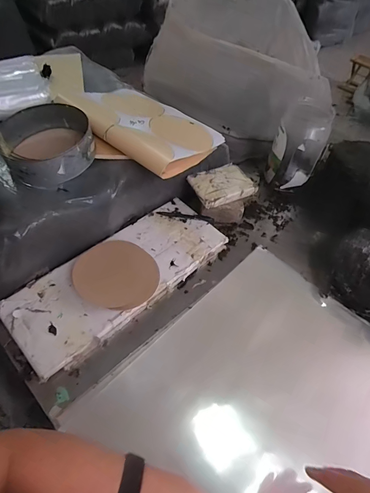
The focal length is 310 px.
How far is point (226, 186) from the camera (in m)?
0.723
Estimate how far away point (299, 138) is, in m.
0.723
